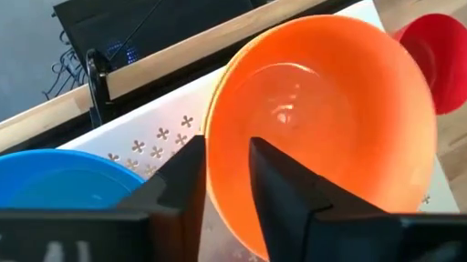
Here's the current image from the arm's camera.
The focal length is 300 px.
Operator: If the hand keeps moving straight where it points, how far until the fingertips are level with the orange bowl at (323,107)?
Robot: 7.1 cm
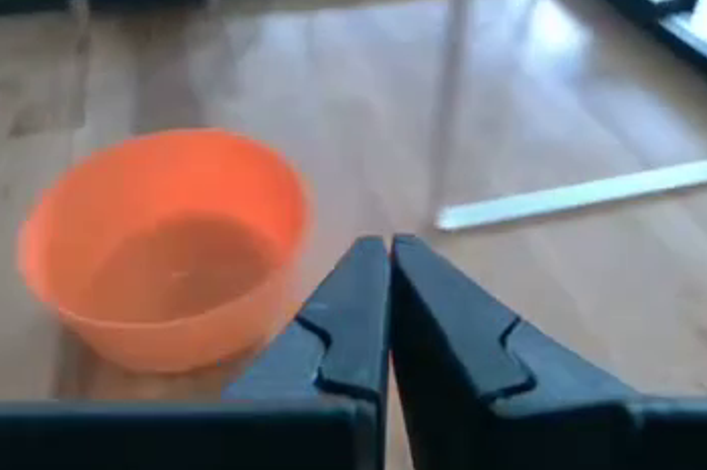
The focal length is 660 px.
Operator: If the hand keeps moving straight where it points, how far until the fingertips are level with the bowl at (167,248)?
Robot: 18.7 cm
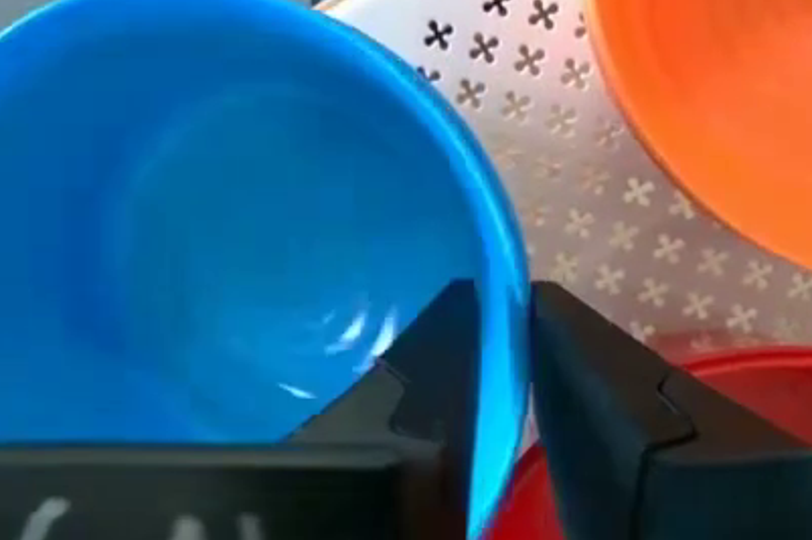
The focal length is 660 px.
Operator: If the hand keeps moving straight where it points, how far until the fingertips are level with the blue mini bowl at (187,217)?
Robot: 4.3 cm
